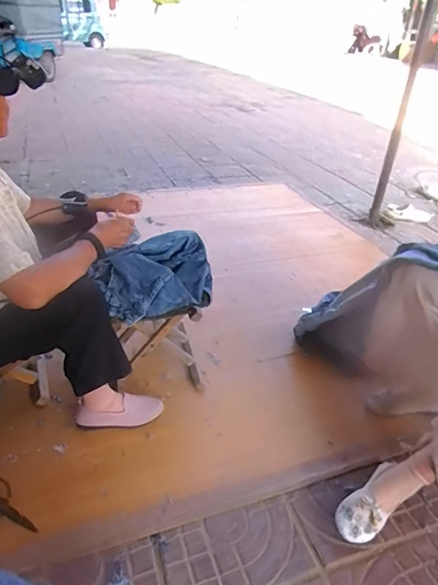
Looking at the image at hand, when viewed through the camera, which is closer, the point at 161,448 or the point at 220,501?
the point at 220,501

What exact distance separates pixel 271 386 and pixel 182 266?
0.466 m

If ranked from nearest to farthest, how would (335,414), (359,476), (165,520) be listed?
(165,520)
(359,476)
(335,414)

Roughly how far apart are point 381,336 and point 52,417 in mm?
922

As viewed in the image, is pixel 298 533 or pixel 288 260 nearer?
pixel 298 533

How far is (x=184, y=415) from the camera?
1174 mm

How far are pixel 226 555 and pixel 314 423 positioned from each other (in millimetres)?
424

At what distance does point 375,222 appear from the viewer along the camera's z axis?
7.519 ft

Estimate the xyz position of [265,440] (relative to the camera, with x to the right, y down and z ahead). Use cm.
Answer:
(12.0, 38.1, 110.6)

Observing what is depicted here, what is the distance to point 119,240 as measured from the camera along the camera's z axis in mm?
1036

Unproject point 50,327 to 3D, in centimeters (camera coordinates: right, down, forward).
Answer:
(-38.8, 8.0, 99.1)

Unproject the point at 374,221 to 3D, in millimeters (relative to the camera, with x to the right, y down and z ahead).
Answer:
(828, -379, 2285)

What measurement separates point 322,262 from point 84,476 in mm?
1400

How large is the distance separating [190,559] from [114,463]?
28.8 centimetres

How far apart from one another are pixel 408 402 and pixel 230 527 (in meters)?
0.578

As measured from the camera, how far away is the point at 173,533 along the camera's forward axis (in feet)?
2.941

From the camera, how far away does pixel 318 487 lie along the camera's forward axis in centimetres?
100.4

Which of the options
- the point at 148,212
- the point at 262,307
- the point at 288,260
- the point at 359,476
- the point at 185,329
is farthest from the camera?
the point at 148,212

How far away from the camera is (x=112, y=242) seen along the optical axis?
1024mm

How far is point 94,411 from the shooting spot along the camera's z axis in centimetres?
108.8

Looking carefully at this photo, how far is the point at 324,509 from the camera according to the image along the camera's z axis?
3.162 feet

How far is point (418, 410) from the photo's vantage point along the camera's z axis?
3.727 feet
